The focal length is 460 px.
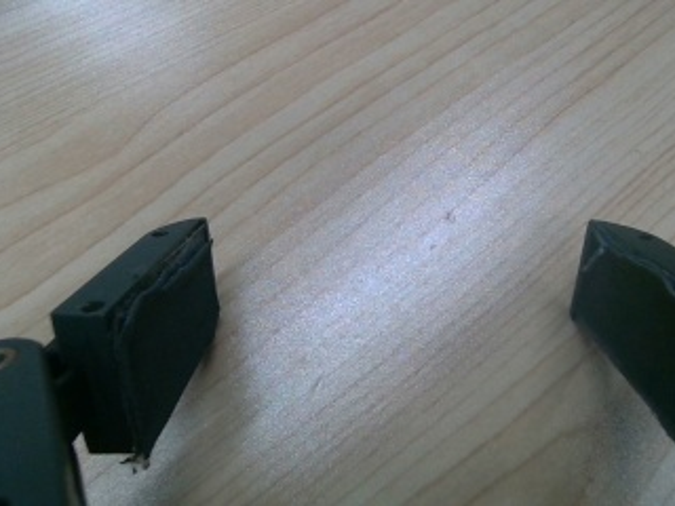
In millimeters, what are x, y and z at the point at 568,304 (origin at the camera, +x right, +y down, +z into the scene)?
(54, 12, 103)

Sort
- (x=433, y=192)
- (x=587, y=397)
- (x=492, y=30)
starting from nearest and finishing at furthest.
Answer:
(x=587, y=397), (x=433, y=192), (x=492, y=30)

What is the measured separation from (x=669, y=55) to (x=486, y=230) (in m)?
0.089

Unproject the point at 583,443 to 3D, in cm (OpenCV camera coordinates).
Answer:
(5.1, 4.0, 9.1)

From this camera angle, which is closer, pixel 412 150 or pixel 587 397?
pixel 587 397

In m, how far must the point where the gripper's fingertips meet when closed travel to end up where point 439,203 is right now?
0.018

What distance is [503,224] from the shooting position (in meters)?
0.112

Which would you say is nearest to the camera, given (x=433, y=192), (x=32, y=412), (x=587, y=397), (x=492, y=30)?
(x=32, y=412)

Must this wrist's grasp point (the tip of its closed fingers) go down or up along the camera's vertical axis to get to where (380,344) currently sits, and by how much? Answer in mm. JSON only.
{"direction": "down", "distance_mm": 18}

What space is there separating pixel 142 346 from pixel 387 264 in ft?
0.190

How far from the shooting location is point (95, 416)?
0.218 feet

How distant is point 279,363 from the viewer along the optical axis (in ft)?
0.330

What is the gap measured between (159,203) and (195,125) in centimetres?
2.5

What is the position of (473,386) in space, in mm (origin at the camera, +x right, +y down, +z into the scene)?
(29, 29, 97)

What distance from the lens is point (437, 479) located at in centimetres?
9.0

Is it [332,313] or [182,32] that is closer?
[332,313]

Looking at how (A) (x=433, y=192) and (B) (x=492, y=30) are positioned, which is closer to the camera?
(A) (x=433, y=192)

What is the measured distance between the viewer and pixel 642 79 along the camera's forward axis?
0.130 meters

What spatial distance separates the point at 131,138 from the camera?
0.127 meters

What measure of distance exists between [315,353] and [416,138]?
0.209 ft

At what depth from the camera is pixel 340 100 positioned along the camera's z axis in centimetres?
13.0

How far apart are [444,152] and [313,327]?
0.191 ft

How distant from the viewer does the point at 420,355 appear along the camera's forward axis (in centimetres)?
10.0

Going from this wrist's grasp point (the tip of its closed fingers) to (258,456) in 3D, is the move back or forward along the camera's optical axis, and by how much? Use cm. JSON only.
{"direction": "back", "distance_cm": 1.7}

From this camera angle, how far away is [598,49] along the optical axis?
136mm

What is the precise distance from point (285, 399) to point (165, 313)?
35mm

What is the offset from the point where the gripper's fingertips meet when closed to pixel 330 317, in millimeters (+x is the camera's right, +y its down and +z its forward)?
(-19, 13, -6)
